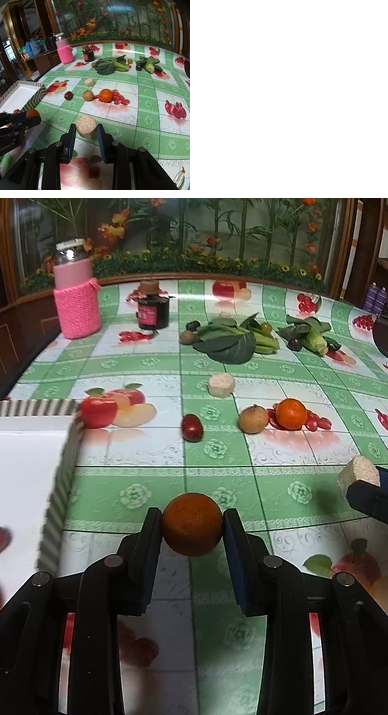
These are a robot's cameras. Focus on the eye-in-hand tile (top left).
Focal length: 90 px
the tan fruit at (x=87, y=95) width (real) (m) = 0.027
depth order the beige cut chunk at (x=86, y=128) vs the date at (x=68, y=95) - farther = date
